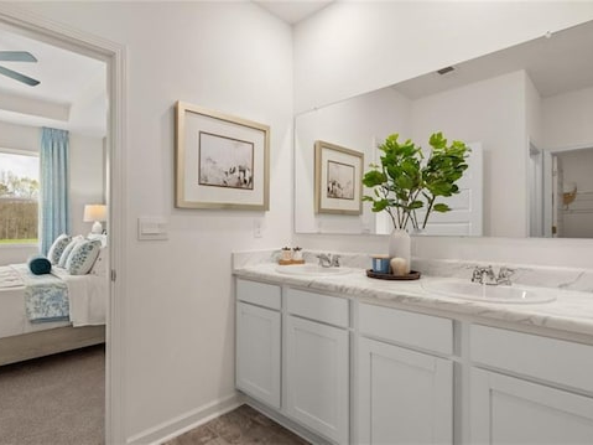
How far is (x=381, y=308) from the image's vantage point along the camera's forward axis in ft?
4.79

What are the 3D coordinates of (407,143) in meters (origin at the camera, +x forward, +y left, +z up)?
(1.88, -0.60, 0.43)

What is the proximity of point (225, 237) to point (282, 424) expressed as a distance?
1.14 meters

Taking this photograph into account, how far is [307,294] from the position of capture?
1.74 metres

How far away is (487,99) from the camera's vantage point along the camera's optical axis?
1736mm

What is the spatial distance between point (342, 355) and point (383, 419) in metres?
0.30

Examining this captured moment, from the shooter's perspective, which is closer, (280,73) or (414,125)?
(414,125)

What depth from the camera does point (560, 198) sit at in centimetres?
154

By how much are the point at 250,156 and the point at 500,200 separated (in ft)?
4.69

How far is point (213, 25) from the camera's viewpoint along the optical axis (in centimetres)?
207

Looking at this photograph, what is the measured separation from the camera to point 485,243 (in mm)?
1717

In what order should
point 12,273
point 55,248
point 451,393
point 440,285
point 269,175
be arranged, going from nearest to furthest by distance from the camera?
point 451,393 < point 440,285 < point 269,175 < point 12,273 < point 55,248

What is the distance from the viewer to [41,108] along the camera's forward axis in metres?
4.42

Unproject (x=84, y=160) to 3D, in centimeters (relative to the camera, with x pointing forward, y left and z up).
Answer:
(534, 343, 100)

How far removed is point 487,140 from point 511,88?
25cm

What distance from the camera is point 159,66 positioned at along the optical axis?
182 centimetres

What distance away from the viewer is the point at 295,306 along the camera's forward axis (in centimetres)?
180

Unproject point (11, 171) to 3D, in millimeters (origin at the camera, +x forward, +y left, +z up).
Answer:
(4762, 4154, 739)

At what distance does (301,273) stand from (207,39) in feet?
4.99

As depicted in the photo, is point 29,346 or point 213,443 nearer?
point 213,443

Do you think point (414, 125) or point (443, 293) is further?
point (414, 125)

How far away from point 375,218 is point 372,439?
3.78 ft

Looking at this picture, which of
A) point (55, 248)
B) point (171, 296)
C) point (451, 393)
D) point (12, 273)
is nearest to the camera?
point (451, 393)
